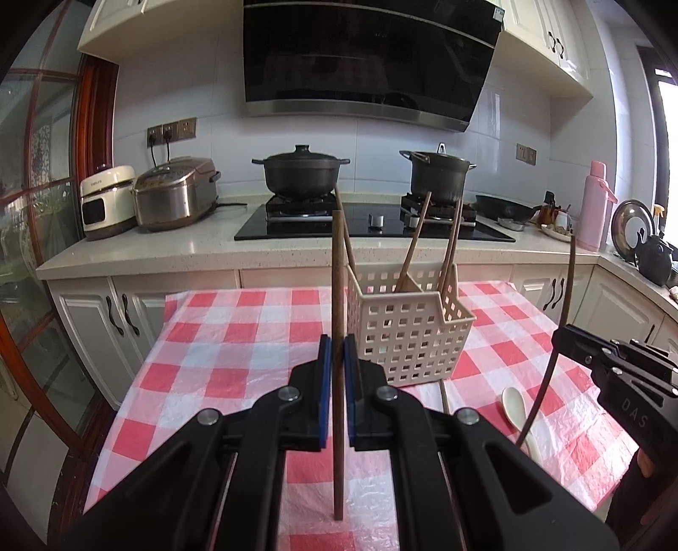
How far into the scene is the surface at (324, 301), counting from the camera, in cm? 52.8
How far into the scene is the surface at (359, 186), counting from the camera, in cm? 107.5
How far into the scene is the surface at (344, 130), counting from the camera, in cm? 96.0
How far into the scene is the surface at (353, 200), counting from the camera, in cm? 106.8
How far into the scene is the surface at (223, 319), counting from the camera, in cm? 45.5
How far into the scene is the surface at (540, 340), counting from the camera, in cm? 39.0
